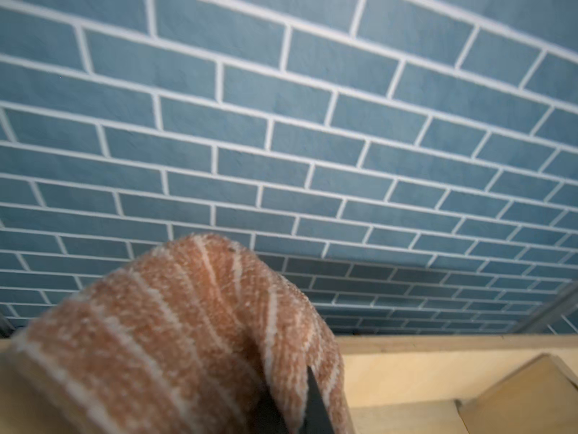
The range from the camera to point <44, 168> is 11.8 inches.
The range from the camera to the striped cloth at <186, 331> is 2.8 inches.
The range from the camera to point <163, 398> is 2.4 inches.
The range from the camera to point <116, 132> is 11.2 inches.
The range from the camera to point <82, 225> is 13.8 inches.
The range from the camera to point <521, 130> is 12.2 inches.
Out of point <437, 386> and point <298, 43>, closest to the camera is point <437, 386>.
